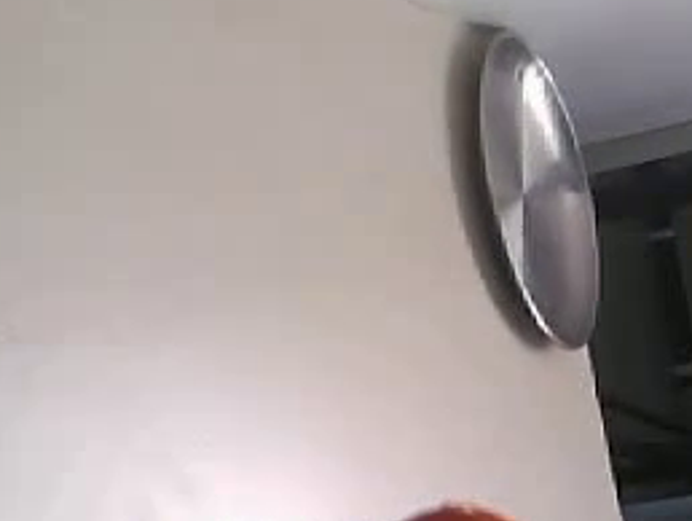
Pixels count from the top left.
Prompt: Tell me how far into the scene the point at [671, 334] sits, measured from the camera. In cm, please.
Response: 380.6 cm

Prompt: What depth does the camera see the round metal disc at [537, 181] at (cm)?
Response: 87.2 cm

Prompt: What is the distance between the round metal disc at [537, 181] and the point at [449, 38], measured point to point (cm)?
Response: 13.7 cm

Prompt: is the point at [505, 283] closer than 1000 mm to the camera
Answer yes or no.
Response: Yes

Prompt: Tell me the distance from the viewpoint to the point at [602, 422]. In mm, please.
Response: 899 mm

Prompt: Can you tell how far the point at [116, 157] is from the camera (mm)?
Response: 451 mm

